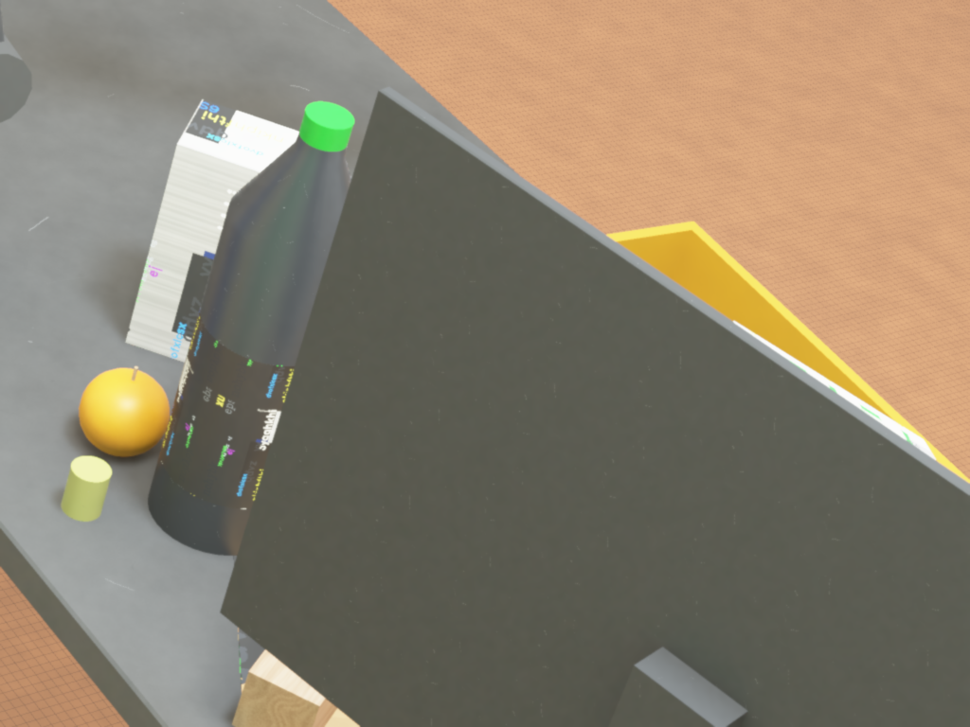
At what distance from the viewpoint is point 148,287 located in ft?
6.419

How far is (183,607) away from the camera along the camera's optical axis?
5.817 feet

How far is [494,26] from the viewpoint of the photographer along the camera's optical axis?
441.7 centimetres

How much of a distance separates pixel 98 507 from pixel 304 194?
0.881 feet

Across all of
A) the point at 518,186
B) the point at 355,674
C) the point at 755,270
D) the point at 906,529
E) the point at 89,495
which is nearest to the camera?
the point at 906,529

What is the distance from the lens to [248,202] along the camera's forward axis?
5.600 ft

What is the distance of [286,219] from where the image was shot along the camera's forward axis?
1.692 m

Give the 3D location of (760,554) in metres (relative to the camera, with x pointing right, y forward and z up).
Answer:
(0.133, 1.361, -0.092)

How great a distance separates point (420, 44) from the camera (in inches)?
169.22

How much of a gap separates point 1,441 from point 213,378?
185mm

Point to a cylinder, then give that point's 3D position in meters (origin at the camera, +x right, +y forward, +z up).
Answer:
(86,488), at (-0.254, 1.797, -0.080)

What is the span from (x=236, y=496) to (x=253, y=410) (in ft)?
0.227

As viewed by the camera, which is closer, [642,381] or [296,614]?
[642,381]

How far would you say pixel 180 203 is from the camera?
6.289ft

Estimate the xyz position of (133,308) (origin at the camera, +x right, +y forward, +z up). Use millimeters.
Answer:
(-252, 2022, 40)

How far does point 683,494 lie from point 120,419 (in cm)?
57.3

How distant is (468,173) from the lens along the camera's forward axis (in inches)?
55.28

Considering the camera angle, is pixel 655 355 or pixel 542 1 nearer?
pixel 655 355
